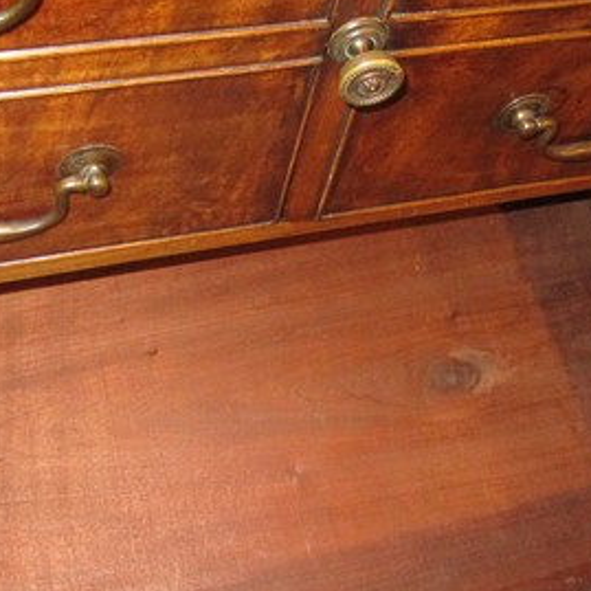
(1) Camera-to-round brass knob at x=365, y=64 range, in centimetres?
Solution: Approximately 44.9cm.
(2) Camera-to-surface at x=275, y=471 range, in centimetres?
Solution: Approximately 66.3cm.
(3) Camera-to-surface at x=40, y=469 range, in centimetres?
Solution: Approximately 63.7cm.
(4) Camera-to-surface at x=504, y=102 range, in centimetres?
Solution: Approximately 52.7cm.
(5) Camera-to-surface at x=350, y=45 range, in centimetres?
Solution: Approximately 44.9cm.
